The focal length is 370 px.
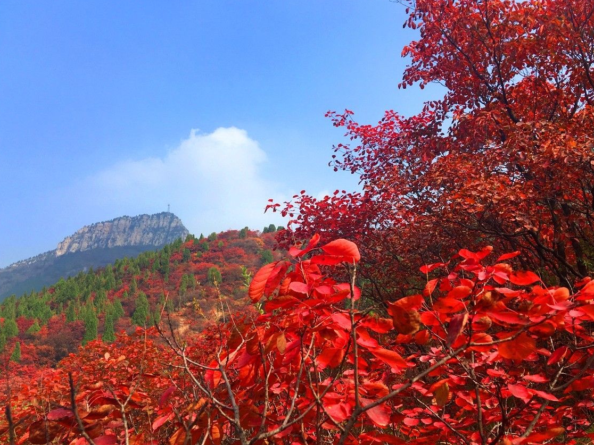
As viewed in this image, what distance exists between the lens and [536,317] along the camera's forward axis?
3.42 feet

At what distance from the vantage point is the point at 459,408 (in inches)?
134

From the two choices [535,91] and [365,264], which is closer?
[535,91]

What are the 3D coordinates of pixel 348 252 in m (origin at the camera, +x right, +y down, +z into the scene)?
(0.17, 0.10, 1.17)

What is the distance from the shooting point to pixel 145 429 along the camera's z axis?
162 cm

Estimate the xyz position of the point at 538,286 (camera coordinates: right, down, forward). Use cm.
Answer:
(91, 24, 136)

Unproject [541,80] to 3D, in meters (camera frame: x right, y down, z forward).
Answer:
(3.24, -1.89, 4.88)

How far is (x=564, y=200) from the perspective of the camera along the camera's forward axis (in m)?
4.03

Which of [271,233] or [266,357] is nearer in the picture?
[266,357]

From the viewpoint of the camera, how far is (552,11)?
4471 mm

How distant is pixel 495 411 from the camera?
2.02m

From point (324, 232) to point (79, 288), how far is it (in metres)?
60.3

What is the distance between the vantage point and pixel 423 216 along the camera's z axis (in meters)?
4.70

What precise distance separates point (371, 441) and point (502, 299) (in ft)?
2.50

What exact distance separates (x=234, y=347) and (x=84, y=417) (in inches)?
22.0

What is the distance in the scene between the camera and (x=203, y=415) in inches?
53.9

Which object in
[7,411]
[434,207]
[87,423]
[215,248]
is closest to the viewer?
[7,411]

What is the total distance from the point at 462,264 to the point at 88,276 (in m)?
67.3

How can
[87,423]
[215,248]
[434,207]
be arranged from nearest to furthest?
[87,423] → [434,207] → [215,248]

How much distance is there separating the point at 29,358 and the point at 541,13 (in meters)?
41.9

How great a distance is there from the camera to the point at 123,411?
1.25 metres

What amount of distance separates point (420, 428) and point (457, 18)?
504 cm
